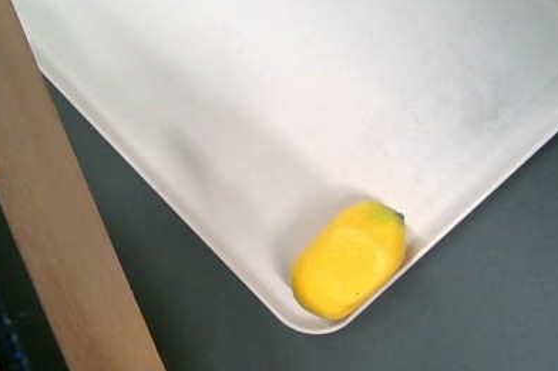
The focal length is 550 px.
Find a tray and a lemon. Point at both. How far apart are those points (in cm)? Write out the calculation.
Tray: pixel (296, 46), depth ≈ 35.3 cm
Lemon: pixel (356, 255), depth ≈ 31.8 cm
Gap across the image ≈ 13.7 cm
Depth gap = 35.3 − 31.8 = 3.5 cm
Total distance = √(gap across the image² + depth gap²) = √(13.7² + 3.5²) = 14.1 cm
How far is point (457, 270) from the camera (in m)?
0.354
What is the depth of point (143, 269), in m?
0.400
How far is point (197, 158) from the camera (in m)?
0.377
